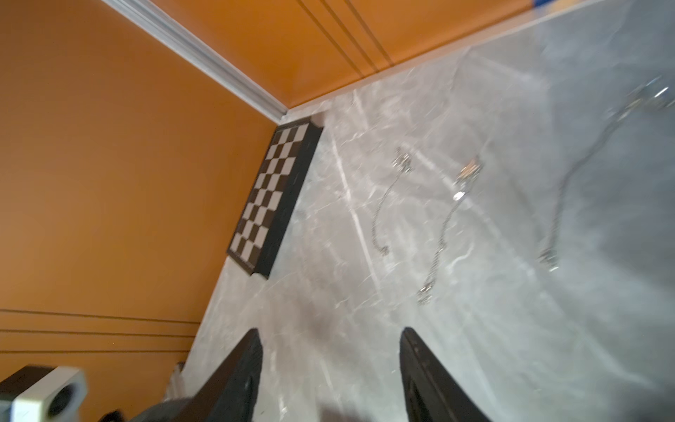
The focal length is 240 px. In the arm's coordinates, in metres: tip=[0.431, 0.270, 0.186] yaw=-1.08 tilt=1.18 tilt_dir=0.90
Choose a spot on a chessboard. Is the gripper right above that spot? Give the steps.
Chessboard: pixel (270, 204)
Going straight down, the gripper lands at: (473, 353)
Error right in the picture ≈ -0.296 m
Error up in the picture ≈ 0.243 m
Picture right, in the arm's axes = (cos(yaw), sin(yaw)) = (cos(-1.08), sin(-1.08)) = (0.471, -0.882)
Picture up, in the arm's axes = (-sin(yaw), cos(yaw)) = (0.882, 0.471)
Move = error right · picture right + error up · picture up = -0.296 · (0.471, -0.882) + 0.243 · (0.882, 0.471) = (0.075, 0.376) m
Target = tip + move = (0.431, 0.270) + (0.075, 0.376) = (0.506, 0.646) m
Distance to move = √(0.075² + 0.376²) = 0.383 m
Lined up (within 0.02 m)? 0.383 ≥ 0.02, so no
